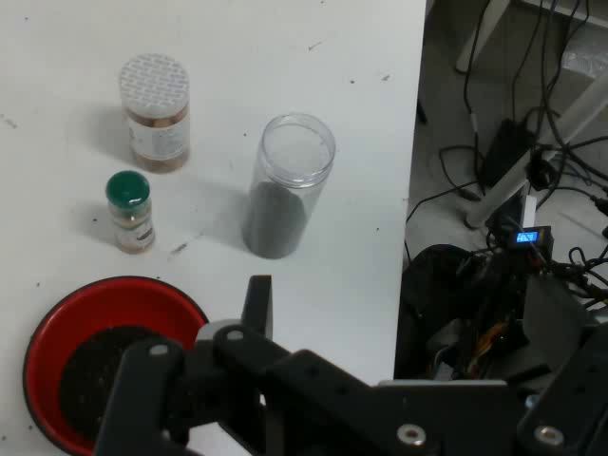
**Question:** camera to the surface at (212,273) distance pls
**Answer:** 59.4 centimeters

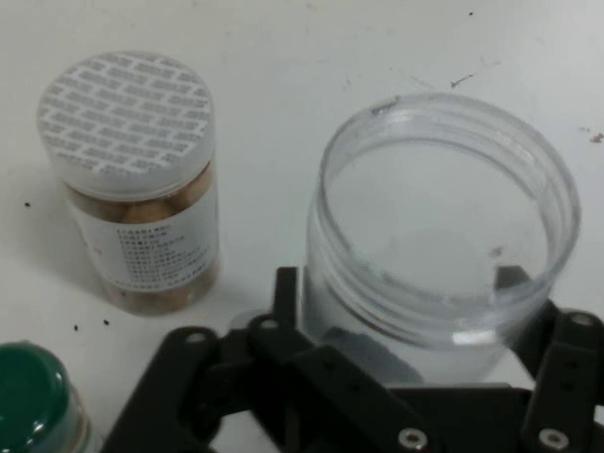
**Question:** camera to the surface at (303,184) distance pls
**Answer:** 35.8 centimeters

